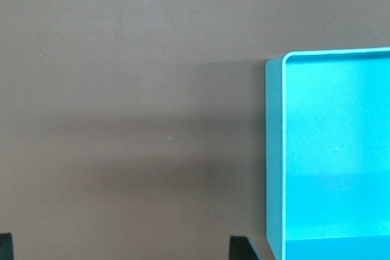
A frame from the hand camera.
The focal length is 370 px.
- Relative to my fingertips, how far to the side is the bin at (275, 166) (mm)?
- right 196 millimeters
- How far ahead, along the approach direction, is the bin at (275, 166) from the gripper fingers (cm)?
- 35.8 centimeters
